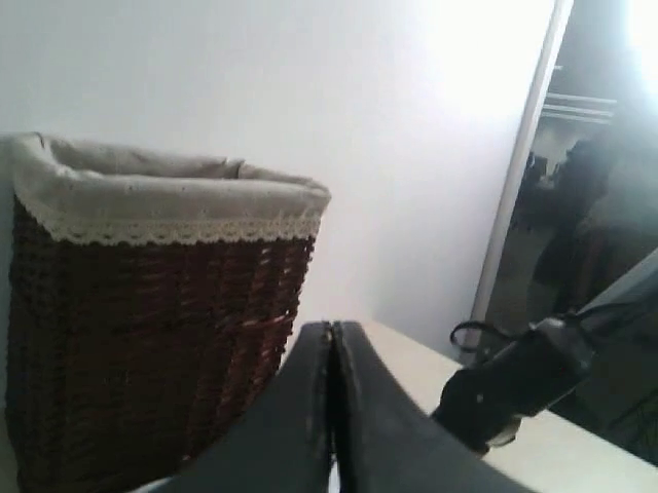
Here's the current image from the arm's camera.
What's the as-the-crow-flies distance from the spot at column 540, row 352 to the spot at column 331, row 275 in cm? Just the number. 64.5
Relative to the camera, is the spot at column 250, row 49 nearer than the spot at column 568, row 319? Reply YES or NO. NO
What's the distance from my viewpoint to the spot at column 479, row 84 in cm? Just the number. 127.0
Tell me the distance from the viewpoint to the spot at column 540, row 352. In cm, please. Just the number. 46.9
